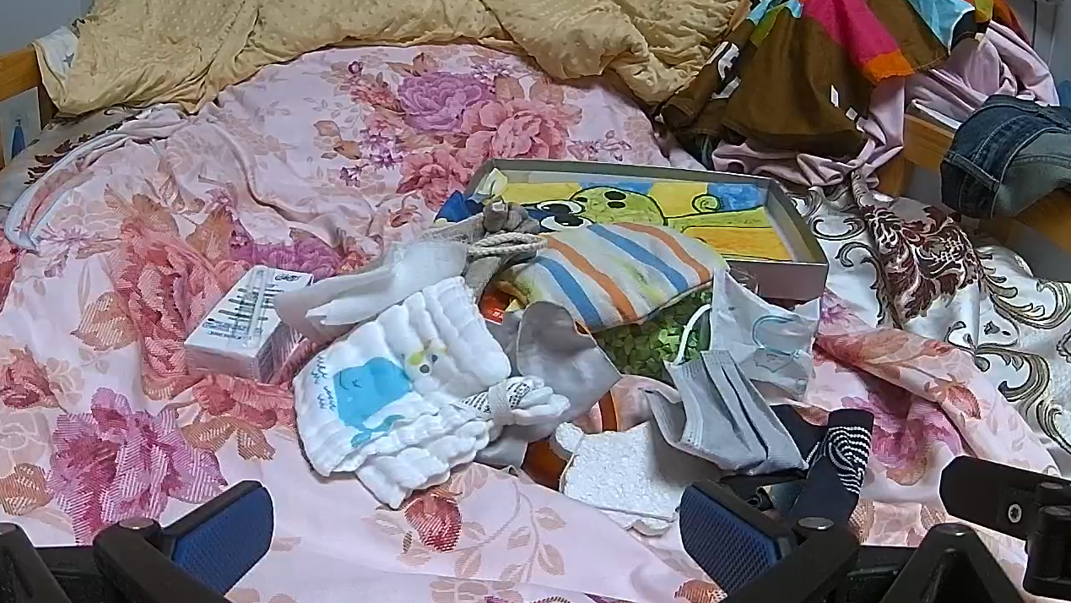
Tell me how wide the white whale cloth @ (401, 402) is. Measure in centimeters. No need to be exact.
Just about 11 cm.
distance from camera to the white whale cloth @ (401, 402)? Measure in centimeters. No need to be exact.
Somewhere near 32 cm.
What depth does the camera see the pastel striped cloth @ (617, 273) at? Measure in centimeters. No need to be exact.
About 41 cm from the camera.
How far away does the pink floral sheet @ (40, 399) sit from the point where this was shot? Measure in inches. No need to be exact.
Somewhere near 11 in.
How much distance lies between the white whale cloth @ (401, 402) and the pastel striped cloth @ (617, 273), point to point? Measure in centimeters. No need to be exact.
Approximately 18 cm.
